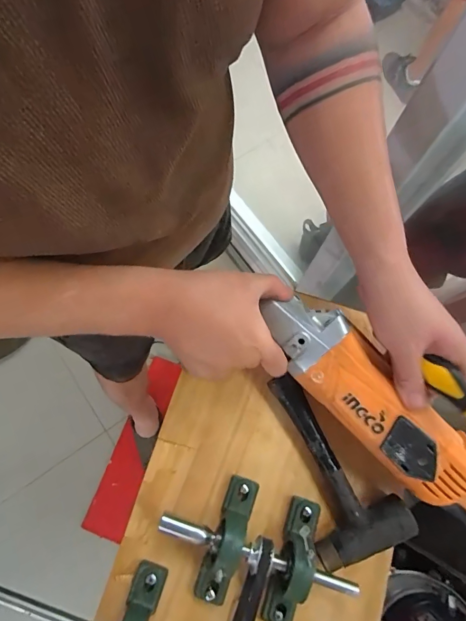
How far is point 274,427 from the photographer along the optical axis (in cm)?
44.3

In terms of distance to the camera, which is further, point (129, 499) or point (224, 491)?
point (129, 499)

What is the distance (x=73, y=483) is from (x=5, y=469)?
0.229 metres

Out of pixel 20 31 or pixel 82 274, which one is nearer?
pixel 20 31

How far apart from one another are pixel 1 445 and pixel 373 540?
1.281 m

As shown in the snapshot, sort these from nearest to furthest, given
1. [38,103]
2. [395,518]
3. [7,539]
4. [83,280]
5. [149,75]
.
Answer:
[38,103] < [149,75] < [83,280] < [395,518] < [7,539]

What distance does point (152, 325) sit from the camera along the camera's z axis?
330mm

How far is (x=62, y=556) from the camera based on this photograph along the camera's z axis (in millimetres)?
1153

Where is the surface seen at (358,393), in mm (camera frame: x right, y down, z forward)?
(124, 82, 374)

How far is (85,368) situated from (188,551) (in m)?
1.070

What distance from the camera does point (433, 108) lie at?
50.7cm

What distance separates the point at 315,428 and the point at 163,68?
1.202 ft

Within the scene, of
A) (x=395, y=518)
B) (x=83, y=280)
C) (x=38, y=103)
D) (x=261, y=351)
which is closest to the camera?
(x=38, y=103)

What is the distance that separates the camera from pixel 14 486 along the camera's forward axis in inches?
47.32

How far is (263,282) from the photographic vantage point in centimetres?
37.3

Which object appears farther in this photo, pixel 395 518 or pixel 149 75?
pixel 395 518

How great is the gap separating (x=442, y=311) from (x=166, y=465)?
1.095 feet

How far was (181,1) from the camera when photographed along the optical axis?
8.34 inches

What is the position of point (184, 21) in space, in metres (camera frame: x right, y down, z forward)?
(-0.028, -0.167, 0.221)

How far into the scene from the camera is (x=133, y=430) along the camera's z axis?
1275 mm

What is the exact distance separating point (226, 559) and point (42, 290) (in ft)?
0.987

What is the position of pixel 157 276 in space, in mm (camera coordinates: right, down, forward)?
(-67, -30, 333)

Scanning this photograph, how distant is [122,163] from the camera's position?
0.275m
